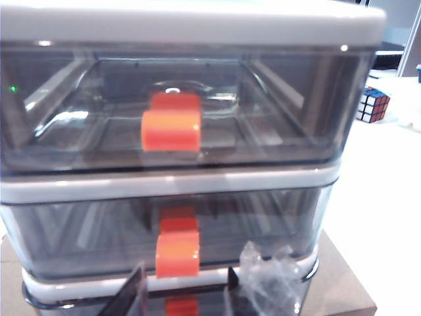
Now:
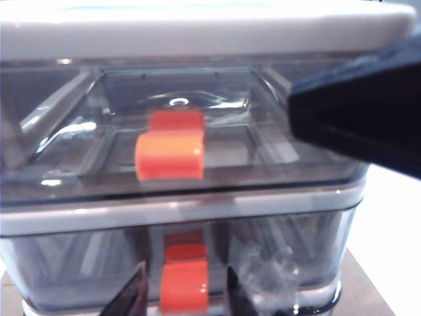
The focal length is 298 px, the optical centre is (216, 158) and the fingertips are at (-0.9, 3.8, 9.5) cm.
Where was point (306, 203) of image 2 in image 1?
[288, 179]
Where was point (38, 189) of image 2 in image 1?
[39, 162]
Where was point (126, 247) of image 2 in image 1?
[121, 220]
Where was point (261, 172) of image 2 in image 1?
[249, 152]
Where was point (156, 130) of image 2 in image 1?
[157, 109]
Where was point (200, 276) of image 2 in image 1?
[192, 244]
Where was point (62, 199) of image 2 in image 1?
[63, 170]
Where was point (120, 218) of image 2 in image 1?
[119, 189]
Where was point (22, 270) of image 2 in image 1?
[24, 239]
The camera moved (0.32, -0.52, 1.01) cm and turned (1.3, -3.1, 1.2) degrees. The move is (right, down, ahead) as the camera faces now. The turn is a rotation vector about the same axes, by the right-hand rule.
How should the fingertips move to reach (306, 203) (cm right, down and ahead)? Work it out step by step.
Same point in image 1: (288, 179)
Lens distortion: small, but the shift is too small to rely on once the turn is undone
Estimated depth ≈ 10.5 cm
Right of the camera = (x - centre x) × depth / focal length = (306 - 216) × 10.5 / 298 = 3.2 cm
Down from the camera = (y - centre y) × depth / focal length = (203 - 158) × 10.5 / 298 = 1.6 cm
From the fingertips = (right, down, depth) - fingertips = (3.2, 1.6, 10.5) - (-0.9, 3.8, 9.5) = (4.1, -2.2, 1.0) cm
Between the fingers? no
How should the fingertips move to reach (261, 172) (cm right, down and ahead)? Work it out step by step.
Same point in image 1: (249, 152)
Lens distortion: small
Corrected for the turn = (249, 152) rotated by (-1.3, 3.1, -1.2) degrees = (265, 158)
Parallax in y = 158 - 172 = -14 px
Pixels from centre = 158 - 158 = 0 px
Depth = (focal length × move down - pixels from centre × move ahead) / parallax = (298 × (-0.52) - 0 × 1.01) / (-14) = (-154.96 - 0) / (-14) = -154.96 / (-14) = 11.1 cm
Right of the camera = (x - centre x) × depth / focal length = (261 - 216) × 11.1 / 298 = 1.7 cm
Down from the camera = (y - centre y) × depth / focal length = (172 - 158) × 11.1 / 298 = 0.5 cm
From the fingertips = (right, down, depth) - fingertips = (1.7, 0.5, 11.1) - (-0.9, 3.8, 9.5) = (2.6, -3.3, 1.6) cm
Between the fingers? no
